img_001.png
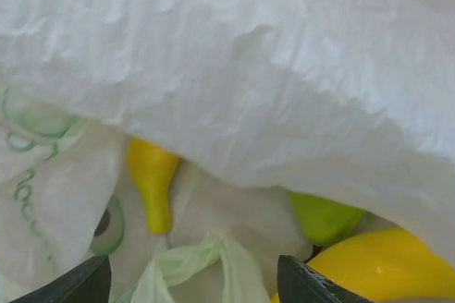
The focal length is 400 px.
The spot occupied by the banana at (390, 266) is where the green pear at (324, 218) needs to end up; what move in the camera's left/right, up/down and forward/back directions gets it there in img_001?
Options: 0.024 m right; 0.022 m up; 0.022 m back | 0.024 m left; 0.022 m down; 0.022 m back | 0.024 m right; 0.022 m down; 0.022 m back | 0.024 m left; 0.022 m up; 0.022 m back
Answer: 0.024 m right; 0.022 m down; 0.022 m back
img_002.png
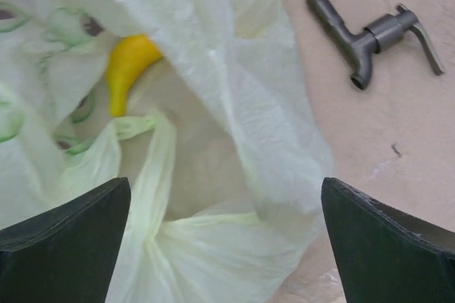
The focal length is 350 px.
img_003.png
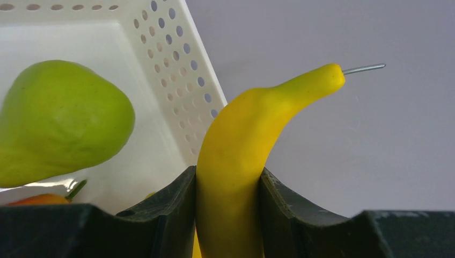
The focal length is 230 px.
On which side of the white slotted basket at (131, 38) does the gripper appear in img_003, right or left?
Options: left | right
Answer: right
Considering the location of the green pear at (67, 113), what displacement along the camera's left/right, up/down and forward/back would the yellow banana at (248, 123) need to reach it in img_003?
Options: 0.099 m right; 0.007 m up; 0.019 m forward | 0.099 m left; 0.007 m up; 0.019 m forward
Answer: 0.099 m left; 0.007 m up; 0.019 m forward
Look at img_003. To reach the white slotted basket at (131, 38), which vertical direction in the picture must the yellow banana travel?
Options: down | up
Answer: up
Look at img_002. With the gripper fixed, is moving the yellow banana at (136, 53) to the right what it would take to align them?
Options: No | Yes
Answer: Yes
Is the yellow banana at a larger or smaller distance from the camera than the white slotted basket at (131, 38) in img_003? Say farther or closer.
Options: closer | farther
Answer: closer
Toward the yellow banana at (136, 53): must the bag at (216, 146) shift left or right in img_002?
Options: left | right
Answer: left
